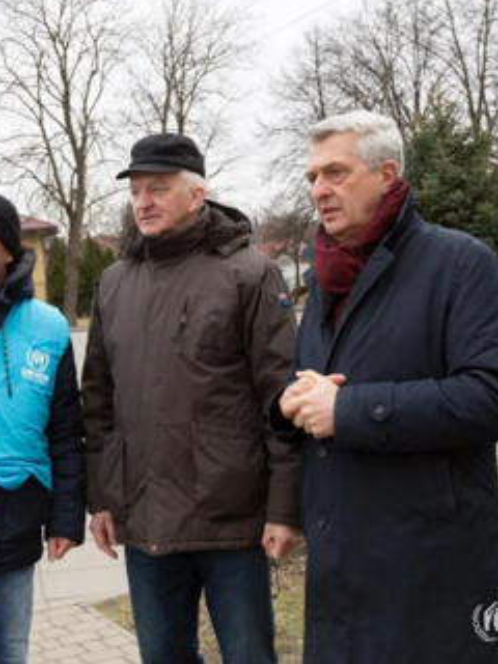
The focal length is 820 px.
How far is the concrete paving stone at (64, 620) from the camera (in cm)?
434.2
